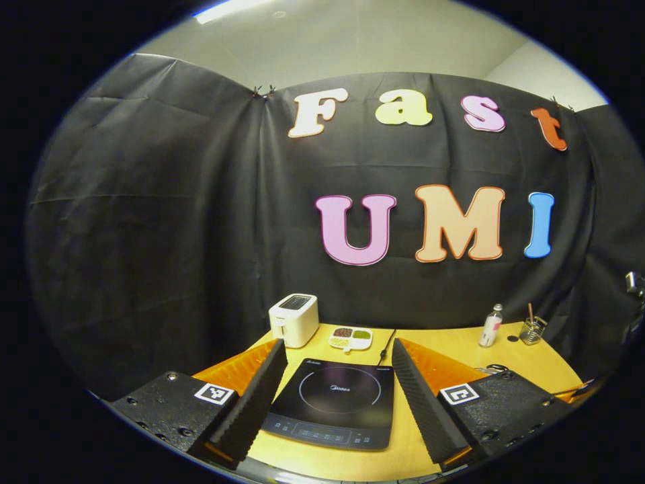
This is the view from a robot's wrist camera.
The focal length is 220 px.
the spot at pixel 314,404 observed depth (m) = 0.347
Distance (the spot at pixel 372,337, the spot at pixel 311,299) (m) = 0.288
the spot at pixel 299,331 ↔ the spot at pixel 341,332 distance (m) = 0.185
